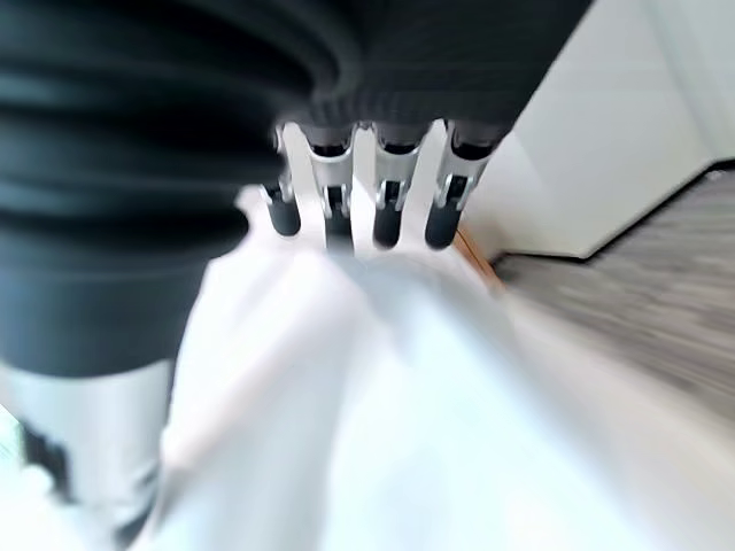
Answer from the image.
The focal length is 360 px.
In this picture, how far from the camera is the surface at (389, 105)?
7.5 cm

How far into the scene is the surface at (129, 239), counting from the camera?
6.4 cm

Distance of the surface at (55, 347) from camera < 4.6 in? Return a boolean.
true

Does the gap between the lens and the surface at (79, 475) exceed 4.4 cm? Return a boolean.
true

